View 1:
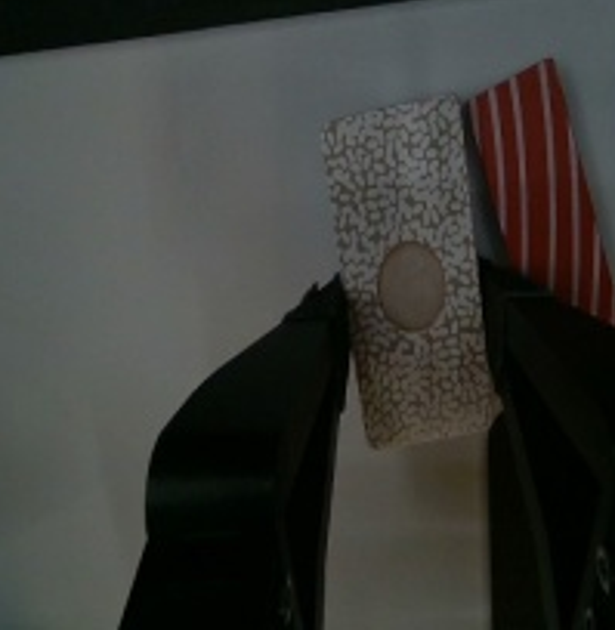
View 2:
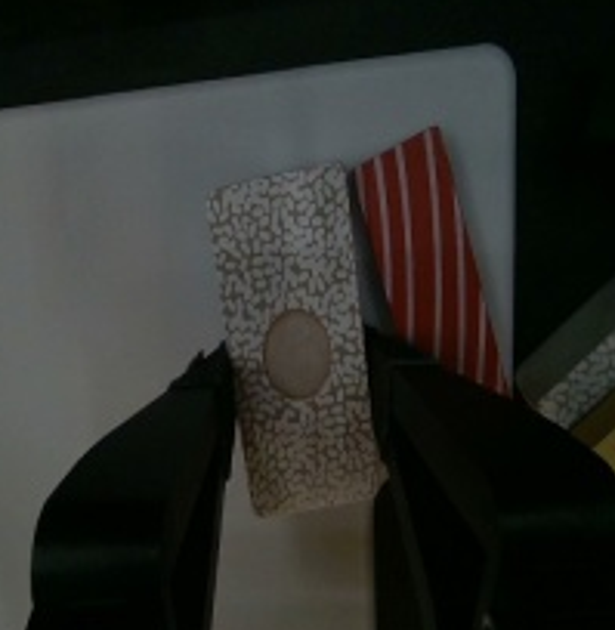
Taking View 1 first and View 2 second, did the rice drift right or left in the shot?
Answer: left
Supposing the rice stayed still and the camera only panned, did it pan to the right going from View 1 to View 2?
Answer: yes
